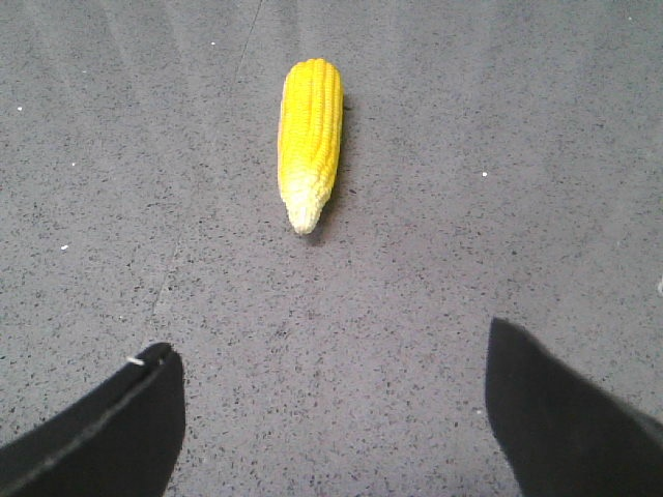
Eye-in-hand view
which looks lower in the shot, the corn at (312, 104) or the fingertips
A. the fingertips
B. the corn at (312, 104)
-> A
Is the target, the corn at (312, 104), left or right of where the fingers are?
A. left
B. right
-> A
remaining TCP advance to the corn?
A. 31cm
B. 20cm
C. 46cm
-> A
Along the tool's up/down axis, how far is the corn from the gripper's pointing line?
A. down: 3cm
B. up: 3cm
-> B
